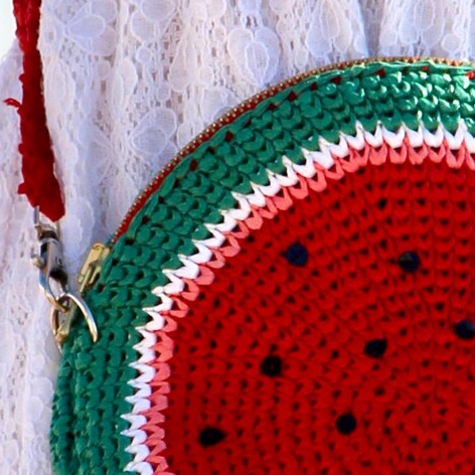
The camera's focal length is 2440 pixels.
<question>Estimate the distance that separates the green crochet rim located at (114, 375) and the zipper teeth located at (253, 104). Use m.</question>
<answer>0.082 m</answer>
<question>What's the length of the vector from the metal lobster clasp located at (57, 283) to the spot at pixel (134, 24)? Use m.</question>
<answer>0.074 m</answer>
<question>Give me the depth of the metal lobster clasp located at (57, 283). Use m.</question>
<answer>0.659 m</answer>
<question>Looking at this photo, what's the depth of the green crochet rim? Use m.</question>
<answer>0.647 m</answer>
